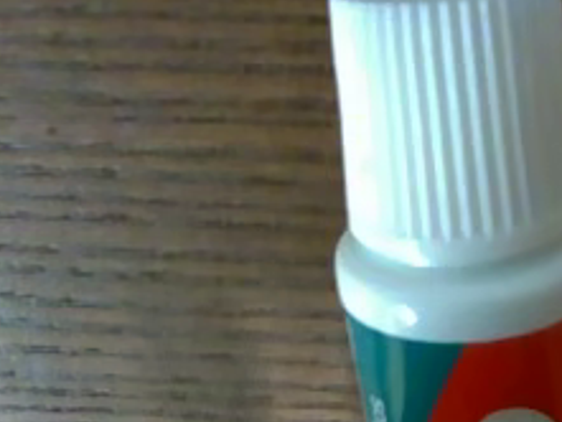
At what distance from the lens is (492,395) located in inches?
2.34

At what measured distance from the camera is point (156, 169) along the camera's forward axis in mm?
83

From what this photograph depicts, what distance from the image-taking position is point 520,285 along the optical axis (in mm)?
57

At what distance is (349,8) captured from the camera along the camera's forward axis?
0.058 meters

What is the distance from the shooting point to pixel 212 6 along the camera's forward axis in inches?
2.98

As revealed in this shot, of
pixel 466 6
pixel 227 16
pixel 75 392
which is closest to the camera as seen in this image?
pixel 466 6

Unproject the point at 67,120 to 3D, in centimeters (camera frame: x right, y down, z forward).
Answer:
(-1.9, -0.8, 8.3)

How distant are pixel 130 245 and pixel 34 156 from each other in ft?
0.039

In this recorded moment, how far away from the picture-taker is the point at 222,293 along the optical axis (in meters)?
0.087

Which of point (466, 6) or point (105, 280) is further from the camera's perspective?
point (105, 280)

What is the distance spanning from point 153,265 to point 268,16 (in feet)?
0.092

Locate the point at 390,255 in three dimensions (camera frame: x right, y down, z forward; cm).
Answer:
(0.8, 0.3, 6.1)

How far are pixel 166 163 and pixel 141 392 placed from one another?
27 mm

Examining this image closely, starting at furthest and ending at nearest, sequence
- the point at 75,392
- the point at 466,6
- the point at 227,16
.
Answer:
the point at 75,392, the point at 227,16, the point at 466,6

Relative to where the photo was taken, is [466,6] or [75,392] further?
[75,392]

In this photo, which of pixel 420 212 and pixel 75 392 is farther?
pixel 75 392

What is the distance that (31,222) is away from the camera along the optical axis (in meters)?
0.089

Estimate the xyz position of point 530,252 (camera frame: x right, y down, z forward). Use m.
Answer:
(0.018, 0.003, 0.058)

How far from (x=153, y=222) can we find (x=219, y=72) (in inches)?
0.67

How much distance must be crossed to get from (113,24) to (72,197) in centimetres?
1.8

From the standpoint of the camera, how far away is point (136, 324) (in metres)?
0.090

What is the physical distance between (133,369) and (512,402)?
0.152 ft

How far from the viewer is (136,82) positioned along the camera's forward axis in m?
0.080
